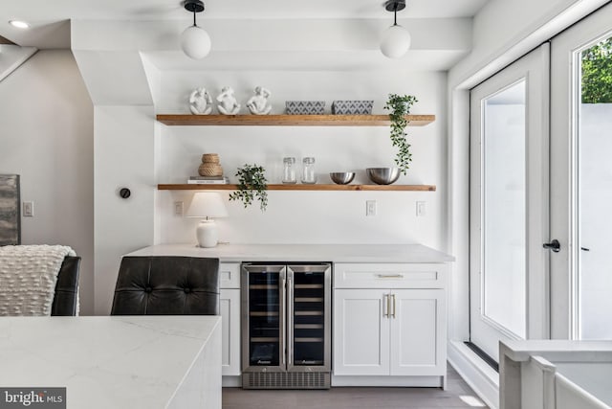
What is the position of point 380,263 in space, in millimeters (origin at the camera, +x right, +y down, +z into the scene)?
(477, 382, 2477)

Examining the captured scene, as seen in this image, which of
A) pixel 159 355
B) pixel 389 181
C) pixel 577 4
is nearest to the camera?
pixel 159 355

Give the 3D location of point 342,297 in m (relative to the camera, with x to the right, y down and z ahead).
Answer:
(0.24, 0.60, 2.47)

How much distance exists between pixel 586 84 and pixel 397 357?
182 cm

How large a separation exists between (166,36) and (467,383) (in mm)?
3088

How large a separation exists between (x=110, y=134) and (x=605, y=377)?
3133mm

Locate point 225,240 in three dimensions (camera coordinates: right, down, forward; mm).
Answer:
(-646, 290, 3074)

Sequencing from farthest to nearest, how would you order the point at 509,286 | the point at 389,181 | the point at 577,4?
1. the point at 389,181
2. the point at 509,286
3. the point at 577,4

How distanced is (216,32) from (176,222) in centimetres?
147

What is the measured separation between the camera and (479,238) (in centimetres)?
279

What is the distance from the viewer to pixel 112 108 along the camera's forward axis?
293cm

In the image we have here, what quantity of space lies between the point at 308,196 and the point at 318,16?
1293 millimetres

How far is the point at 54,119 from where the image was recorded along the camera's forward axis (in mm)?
3086

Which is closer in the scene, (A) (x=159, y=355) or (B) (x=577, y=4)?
(A) (x=159, y=355)

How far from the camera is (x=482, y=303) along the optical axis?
2756 mm

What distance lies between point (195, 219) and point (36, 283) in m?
1.61

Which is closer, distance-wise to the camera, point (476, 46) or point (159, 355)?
point (159, 355)

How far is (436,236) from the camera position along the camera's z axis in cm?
308

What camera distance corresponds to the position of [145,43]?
2605 millimetres

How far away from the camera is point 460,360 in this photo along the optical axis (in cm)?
273

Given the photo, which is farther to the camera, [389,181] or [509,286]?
[389,181]

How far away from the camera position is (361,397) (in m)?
2.42

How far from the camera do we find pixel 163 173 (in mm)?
3068
